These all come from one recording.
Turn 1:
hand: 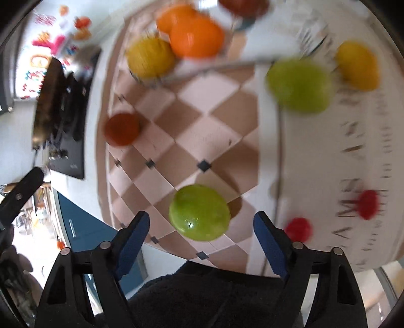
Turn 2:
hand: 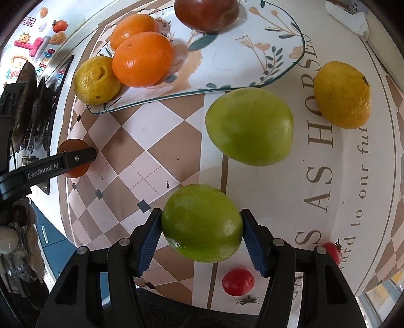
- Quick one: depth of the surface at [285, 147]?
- around 8.4 cm
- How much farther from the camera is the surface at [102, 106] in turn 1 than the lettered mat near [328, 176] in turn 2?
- 16.4 cm
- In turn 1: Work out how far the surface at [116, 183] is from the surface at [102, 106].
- around 17.5 cm
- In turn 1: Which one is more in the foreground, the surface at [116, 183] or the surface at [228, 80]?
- the surface at [228, 80]
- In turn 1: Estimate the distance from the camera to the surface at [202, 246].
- around 18.9 cm
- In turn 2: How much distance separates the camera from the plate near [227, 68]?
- around 11.9 cm
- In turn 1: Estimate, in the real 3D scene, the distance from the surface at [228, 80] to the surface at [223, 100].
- around 2.7 cm
